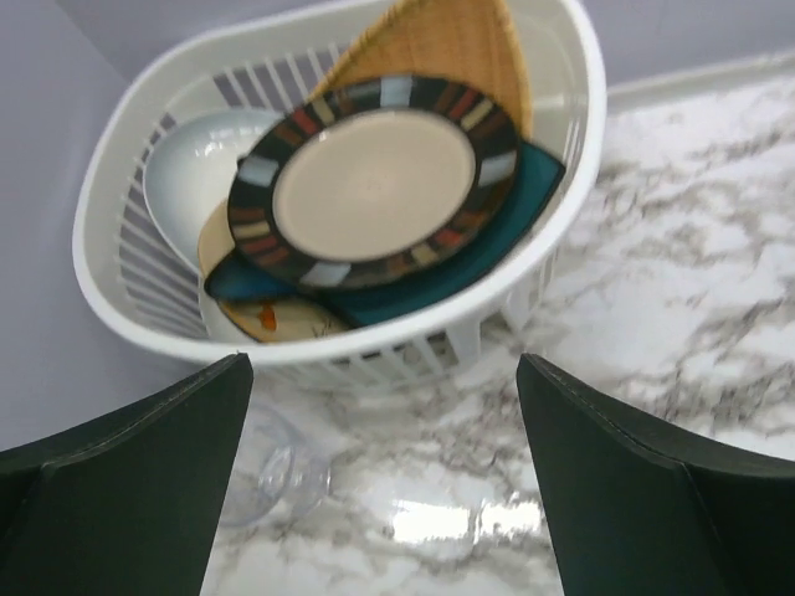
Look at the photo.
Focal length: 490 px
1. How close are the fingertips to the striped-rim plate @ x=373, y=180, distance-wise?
About 0.260 m from the striped-rim plate @ x=373, y=180.
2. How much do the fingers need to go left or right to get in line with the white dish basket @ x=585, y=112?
Close to 0.123 m right.
